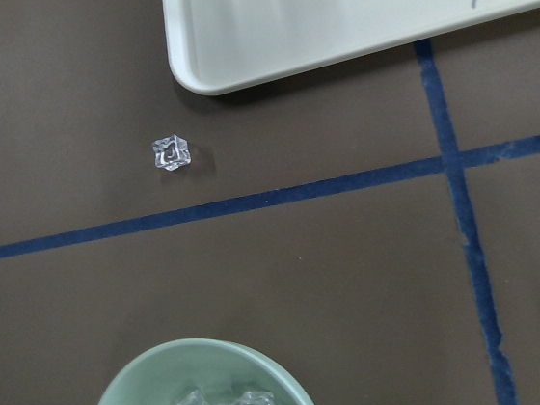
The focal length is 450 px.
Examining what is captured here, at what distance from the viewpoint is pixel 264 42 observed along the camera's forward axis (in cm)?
29.7

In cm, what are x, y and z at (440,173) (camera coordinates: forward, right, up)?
(25.6, 9.8, 1.7)

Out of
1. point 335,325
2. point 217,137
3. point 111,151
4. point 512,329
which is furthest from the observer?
point 111,151

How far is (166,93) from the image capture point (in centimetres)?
32.1

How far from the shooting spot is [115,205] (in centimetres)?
32.4

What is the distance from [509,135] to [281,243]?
0.480ft

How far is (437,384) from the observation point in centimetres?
24.4

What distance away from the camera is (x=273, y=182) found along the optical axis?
28.8cm

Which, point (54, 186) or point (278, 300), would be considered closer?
point (278, 300)

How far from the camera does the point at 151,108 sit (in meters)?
0.323

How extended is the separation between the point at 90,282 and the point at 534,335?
283mm

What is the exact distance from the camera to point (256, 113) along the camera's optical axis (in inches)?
11.67

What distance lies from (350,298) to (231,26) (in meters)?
0.198

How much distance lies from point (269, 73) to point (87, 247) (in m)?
0.181

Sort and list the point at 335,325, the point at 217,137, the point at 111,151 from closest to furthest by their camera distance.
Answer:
the point at 335,325 → the point at 217,137 → the point at 111,151

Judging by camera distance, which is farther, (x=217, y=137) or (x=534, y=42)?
(x=217, y=137)

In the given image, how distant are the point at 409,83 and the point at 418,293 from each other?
0.409 feet

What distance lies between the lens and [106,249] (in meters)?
0.322

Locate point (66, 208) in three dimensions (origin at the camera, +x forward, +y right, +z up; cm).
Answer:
(33.8, -15.3, -0.5)

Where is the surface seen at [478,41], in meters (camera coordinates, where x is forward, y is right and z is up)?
(0.256, 0.122, 0.094)

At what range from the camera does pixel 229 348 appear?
8.85 inches

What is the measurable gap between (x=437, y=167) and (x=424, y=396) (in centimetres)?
12.8
